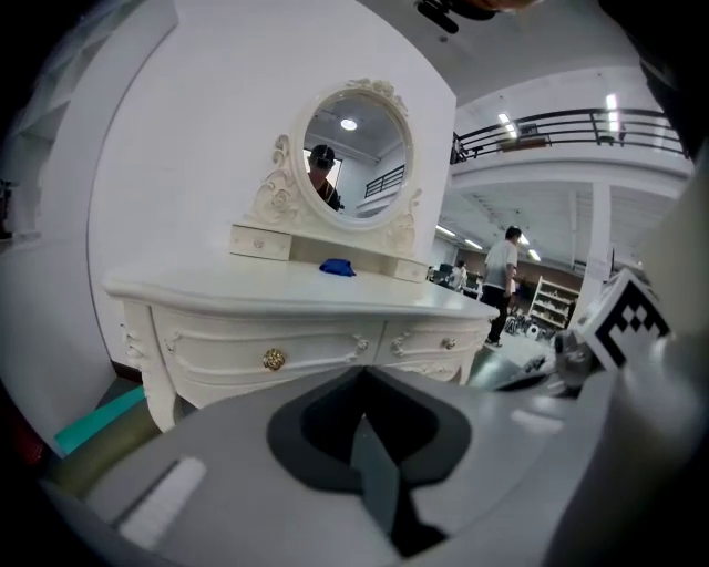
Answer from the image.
Checking: how far is point <346, 175> from my camera right now?
A. 35.3 centimeters
B. 57.9 centimeters
B
need distance point <475, 161> to point <206, 284>
A. 199.4 centimeters
B. 359.4 centimeters
B
Estimate the depth separation of point <496, 178> relative to point <396, 136>.
A. 58.0 centimeters
B. 126.8 centimeters
C. 26.6 centimeters
D. 277.0 centimeters
B
Any idea how far point <346, 175> is from point <492, 358>?
A. 128.5 centimeters
B. 258.7 centimeters
B
Is point <475, 161> farther from the camera than point <209, 352>, or is it the other way around?
A. point <209, 352>
B. point <475, 161>
B
How far does point <206, 284> lie from the point of view of this shot?
A. 3.0 centimeters
B. 5.4 centimeters
C. 9.9 centimeters
D. 18.1 centimeters
D
